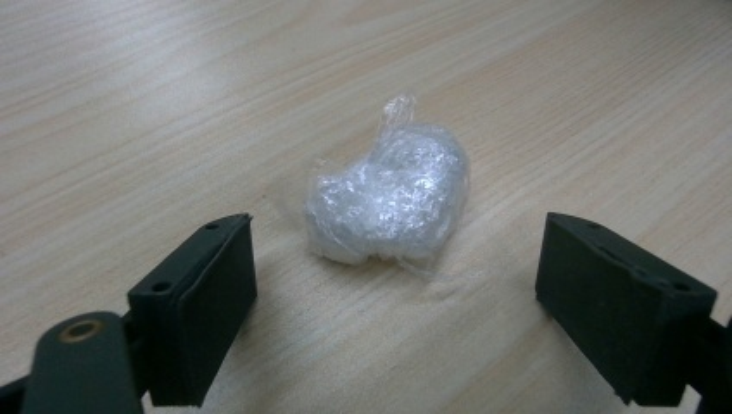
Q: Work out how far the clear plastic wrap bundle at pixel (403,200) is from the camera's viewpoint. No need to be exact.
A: Around 4 inches.
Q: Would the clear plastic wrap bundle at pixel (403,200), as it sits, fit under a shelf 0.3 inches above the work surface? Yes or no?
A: No.
